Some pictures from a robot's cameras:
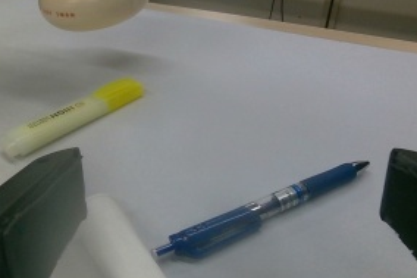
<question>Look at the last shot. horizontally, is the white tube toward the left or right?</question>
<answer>Left.</answer>
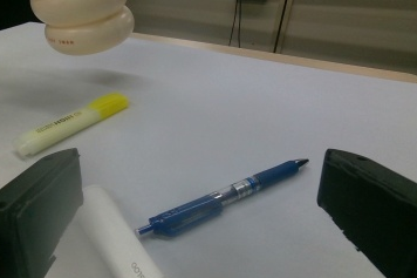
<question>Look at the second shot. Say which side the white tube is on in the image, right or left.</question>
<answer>Left.</answer>
